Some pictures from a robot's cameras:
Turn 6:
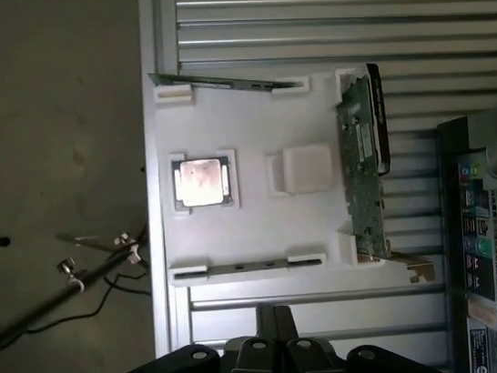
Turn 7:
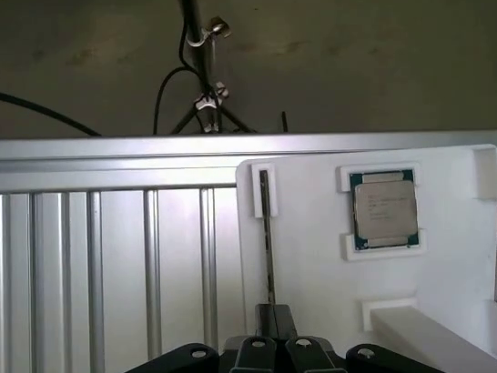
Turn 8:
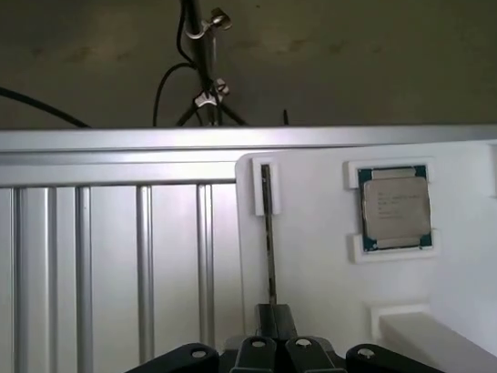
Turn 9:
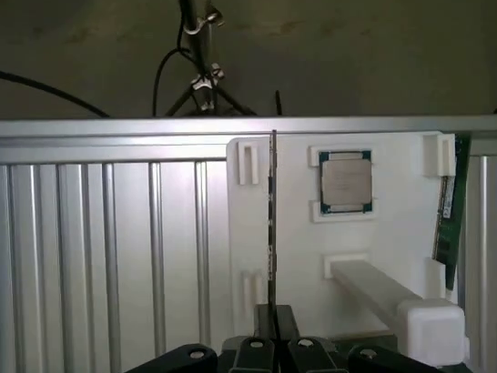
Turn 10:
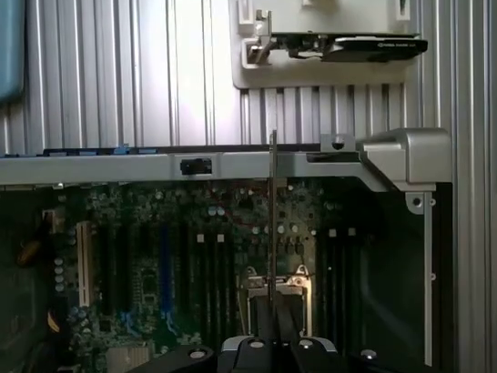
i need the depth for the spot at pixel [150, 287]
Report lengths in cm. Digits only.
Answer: 38.5
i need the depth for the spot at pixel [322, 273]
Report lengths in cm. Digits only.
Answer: 39.4
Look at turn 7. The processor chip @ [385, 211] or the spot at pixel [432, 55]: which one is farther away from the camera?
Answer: spot at pixel [432, 55]
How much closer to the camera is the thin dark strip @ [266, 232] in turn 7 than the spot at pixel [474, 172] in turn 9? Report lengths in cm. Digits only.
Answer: 8.9
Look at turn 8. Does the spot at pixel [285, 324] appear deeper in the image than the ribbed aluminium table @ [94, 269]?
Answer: Nope
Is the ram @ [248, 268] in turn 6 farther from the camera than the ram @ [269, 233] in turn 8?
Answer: Yep
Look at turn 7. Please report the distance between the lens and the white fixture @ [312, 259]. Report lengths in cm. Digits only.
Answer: 24.9
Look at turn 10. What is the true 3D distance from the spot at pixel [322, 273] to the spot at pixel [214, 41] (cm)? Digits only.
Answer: 28.1
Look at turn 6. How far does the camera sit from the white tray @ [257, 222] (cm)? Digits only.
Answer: 34.6
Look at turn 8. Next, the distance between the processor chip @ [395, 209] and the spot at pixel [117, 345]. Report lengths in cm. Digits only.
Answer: 19.5
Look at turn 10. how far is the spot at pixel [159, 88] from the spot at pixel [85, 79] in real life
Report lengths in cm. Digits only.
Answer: 7.9
